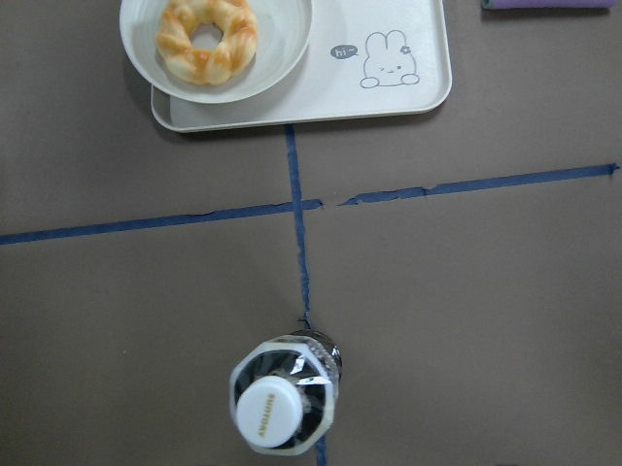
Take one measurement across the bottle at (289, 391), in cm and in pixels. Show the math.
Real size ≈ 6.2 cm
Edges: (229, 386), (337, 396)
Size in the image = √((337 − 229)² + (396 − 386)²) = 108 px
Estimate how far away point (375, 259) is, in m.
0.43
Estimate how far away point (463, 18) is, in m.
0.47
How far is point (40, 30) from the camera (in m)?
0.51
